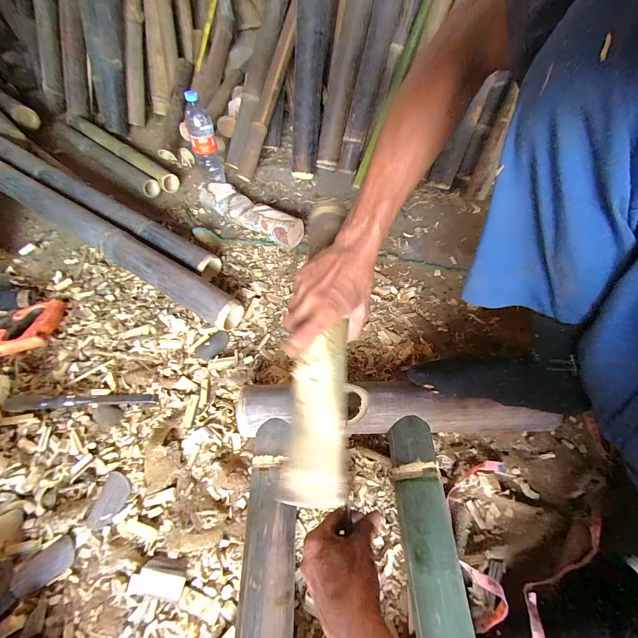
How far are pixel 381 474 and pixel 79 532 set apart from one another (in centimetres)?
44.7

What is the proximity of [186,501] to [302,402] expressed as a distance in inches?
10.91

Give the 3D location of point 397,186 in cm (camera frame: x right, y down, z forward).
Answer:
(9.1, -15.3, 34.4)

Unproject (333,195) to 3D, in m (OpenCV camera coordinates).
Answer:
(0.041, -0.357, 0.858)

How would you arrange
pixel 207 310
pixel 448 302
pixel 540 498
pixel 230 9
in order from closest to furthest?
pixel 540 498, pixel 207 310, pixel 448 302, pixel 230 9

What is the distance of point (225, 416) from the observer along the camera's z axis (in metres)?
0.512

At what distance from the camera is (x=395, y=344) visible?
1.931 feet

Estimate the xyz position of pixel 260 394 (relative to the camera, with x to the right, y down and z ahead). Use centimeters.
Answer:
(-9.3, 11.9, 46.9)

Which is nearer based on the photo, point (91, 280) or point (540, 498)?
point (540, 498)

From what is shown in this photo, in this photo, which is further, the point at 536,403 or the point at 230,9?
the point at 230,9

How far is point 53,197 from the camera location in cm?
70.1

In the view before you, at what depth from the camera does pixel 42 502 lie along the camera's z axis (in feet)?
1.460

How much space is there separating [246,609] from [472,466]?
361 mm

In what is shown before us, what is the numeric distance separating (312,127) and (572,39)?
756mm

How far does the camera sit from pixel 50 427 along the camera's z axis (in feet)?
1.654

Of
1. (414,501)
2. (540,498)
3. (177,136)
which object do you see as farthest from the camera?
(177,136)

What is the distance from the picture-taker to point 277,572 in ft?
1.156

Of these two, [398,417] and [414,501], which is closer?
[414,501]

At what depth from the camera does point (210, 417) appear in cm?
50.7

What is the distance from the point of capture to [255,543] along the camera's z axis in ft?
1.212

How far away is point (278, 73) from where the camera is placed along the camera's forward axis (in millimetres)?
844

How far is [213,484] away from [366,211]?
454 mm

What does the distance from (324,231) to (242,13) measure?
1.367 meters
